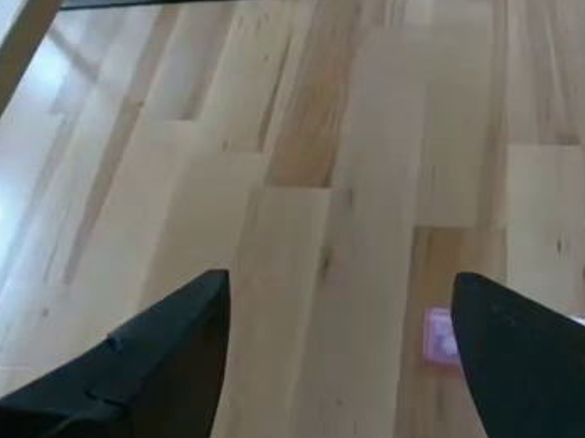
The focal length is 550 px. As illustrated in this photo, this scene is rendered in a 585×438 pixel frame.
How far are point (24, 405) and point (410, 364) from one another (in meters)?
0.203

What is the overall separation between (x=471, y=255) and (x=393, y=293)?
41 millimetres

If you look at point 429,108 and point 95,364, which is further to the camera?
point 429,108

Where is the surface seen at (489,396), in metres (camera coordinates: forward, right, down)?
(0.091, 0.033, 0.030)

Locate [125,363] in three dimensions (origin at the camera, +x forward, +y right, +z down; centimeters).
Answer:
(6.8, -2.0, 1.8)

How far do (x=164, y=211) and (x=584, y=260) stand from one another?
0.706ft

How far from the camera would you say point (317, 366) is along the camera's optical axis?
24.8cm

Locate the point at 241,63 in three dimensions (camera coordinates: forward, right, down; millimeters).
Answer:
(351, -33, -101)

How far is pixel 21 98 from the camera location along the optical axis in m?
0.387

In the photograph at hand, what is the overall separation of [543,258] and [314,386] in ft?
0.389

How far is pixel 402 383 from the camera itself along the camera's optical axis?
236 millimetres

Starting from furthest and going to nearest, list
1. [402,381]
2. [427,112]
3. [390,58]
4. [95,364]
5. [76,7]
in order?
[76,7], [390,58], [427,112], [402,381], [95,364]

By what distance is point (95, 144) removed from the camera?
348 millimetres

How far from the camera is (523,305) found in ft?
0.290

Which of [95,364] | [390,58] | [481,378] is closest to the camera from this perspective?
[95,364]

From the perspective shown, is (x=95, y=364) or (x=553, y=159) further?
(x=553, y=159)

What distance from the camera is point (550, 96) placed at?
28.4 centimetres

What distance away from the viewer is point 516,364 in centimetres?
8.3

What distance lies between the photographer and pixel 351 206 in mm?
282

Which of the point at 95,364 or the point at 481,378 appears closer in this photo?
the point at 95,364

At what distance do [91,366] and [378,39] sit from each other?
12.03 inches

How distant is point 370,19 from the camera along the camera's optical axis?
343 mm

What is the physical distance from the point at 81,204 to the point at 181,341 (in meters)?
0.277
